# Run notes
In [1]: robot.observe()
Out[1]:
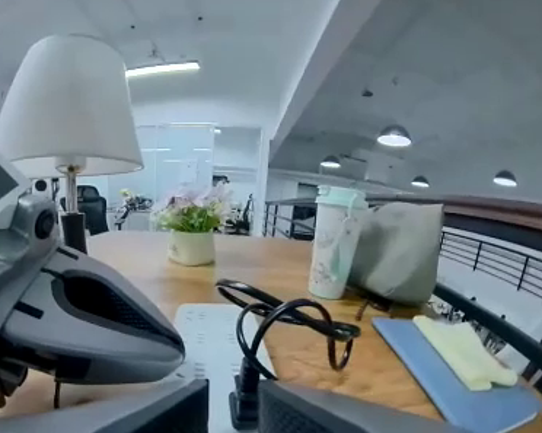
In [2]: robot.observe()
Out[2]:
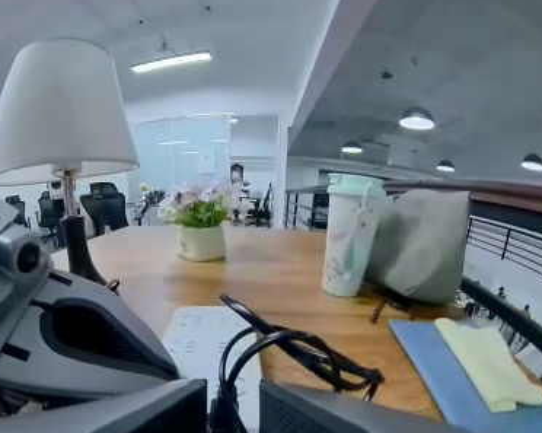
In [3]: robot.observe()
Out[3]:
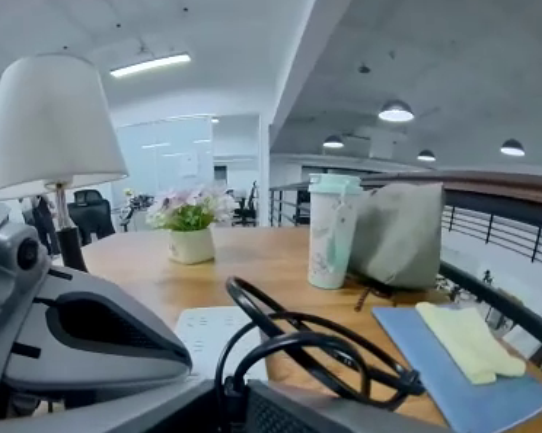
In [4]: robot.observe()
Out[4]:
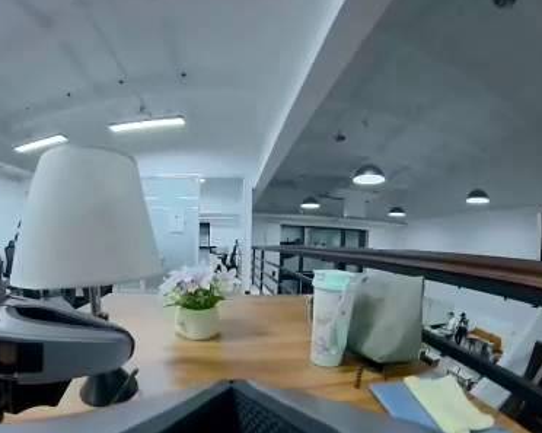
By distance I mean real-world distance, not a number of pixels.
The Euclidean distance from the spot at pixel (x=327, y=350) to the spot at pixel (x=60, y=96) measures 493.0 centimeters.
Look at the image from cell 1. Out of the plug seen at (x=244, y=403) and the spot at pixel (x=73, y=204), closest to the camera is the plug seen at (x=244, y=403).
